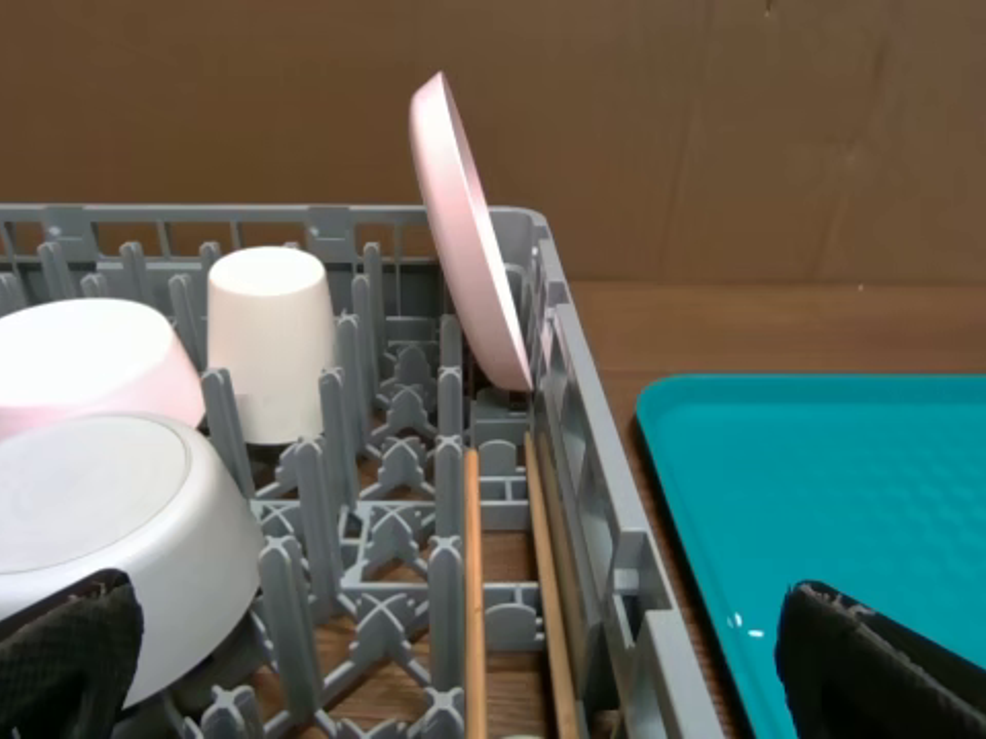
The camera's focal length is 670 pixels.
<question>How far is the teal tray at pixel x=915, y=489 away from the white cup at pixel x=270, y=298?
[1] 9.6 inches
[2] 14.0 inches
[3] 6.6 inches
[4] 4.5 inches</question>
<answer>2</answer>
<question>how long is the white cup at pixel x=270, y=298 actually, not in the image
[1] 2.6 inches
[2] 4.0 inches
[3] 6.1 inches</question>
<answer>2</answer>
<question>What's the minimum gripper opening that fits around the white cup at pixel x=270, y=298?
[1] 4.8 inches
[2] 1.3 inches
[3] 2.5 inches
[4] 9.3 inches</question>
<answer>3</answer>
<question>The teal tray or the white cup at pixel x=270, y=298, farther from camera?
[1] the teal tray
[2] the white cup</question>
<answer>1</answer>
